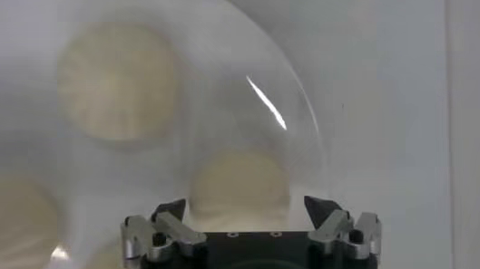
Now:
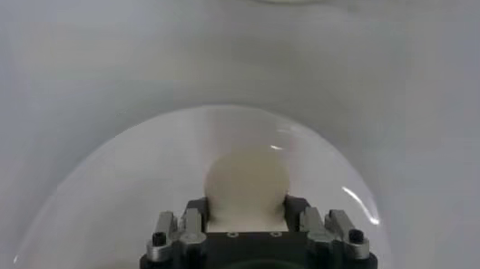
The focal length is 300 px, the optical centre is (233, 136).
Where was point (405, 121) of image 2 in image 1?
[331, 2]
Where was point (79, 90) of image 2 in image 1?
out of view
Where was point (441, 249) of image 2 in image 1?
[377, 140]
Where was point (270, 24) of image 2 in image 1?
out of view
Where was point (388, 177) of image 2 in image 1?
[317, 64]
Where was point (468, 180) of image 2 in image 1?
[401, 68]
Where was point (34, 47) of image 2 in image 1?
out of view
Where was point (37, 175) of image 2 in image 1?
out of view
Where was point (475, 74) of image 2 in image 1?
out of view
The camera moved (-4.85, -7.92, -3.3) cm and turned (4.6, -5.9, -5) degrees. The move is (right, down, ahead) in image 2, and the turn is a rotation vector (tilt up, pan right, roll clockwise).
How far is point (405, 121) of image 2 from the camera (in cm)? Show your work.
Match in image 1: (331, 2)
Lens distortion: small
Without the rotation = (331, 2) rotated by (-4.6, 5.9, 5) degrees = (373, 35)
Parallax in y = 35 - 121 = -86 px
Pixels from centre = 35 - 136 = -101 px
Depth = (focal length * move down - pixels from centre * move ahead) / parallax = (300 * (-7.92) - (-101) * (-3.3)) / (-86) = (-2376 - 333.3) / (-86) = -2709.3 / (-86) = 31.5 cm
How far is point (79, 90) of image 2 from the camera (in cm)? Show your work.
Match in image 1: out of view, so can't triangulate
Depth by eye ~ 24.2 cm
